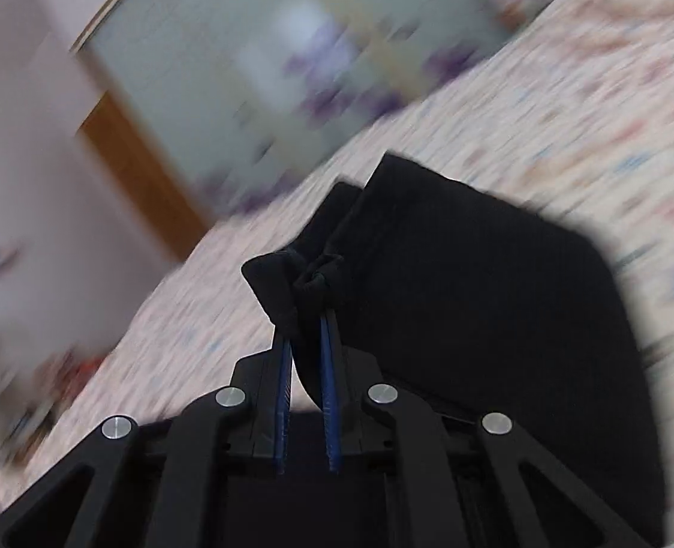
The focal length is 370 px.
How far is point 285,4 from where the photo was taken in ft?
5.61

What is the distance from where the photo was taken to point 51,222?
93.52 inches

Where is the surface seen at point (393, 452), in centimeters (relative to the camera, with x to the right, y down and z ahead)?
(1.2, 3.7, 6.9)

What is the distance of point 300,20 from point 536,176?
196.0 cm

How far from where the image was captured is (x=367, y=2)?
1660 millimetres

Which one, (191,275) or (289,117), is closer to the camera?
(191,275)

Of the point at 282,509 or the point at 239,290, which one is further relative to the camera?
the point at 239,290

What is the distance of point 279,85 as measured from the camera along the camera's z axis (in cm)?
199.0

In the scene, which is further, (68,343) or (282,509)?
(68,343)

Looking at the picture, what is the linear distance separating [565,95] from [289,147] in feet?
6.22

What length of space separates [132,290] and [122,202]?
3.103 feet

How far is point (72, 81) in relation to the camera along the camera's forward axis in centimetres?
247.9

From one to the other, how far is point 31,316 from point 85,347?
1.637 ft

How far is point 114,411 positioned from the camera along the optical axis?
2.114 feet

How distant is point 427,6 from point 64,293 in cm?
319.6

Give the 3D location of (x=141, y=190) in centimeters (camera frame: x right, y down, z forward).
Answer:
(-185.0, -75.9, 308.8)

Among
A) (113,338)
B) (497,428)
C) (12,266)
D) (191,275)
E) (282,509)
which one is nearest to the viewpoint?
(497,428)

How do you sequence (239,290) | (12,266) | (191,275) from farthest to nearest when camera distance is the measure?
(12,266) → (191,275) → (239,290)

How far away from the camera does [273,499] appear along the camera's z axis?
226mm

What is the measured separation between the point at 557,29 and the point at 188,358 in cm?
116.0

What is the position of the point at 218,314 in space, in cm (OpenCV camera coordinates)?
(-25.3, 9.1, 76.7)

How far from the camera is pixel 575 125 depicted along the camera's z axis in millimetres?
416

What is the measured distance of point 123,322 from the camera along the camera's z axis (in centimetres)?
274.4
